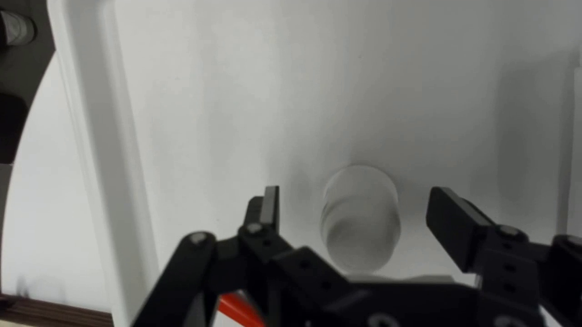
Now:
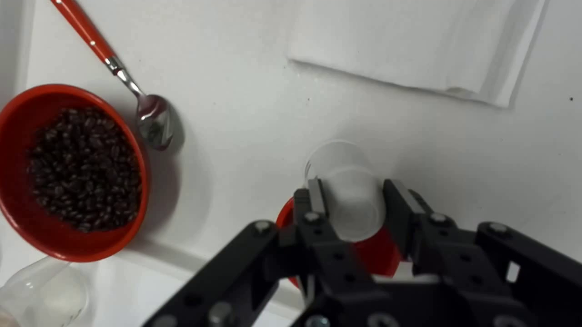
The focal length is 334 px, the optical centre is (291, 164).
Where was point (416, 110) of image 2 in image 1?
out of view
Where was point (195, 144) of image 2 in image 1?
out of view
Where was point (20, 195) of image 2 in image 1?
out of view
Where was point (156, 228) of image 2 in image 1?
out of view
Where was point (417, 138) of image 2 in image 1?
out of view
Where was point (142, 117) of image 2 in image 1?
out of view
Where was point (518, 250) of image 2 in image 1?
on the gripper
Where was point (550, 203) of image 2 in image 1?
out of view
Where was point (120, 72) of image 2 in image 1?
out of view
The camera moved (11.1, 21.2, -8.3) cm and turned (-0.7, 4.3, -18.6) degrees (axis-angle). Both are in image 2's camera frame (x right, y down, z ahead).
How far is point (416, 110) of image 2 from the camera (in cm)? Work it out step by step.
Same point in image 1: out of view, so can't triangulate
Estimated depth ≈ 28.8 cm
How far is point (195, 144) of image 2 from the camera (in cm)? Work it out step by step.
Same point in image 1: out of view, so can't triangulate
Estimated depth ≈ 33.2 cm
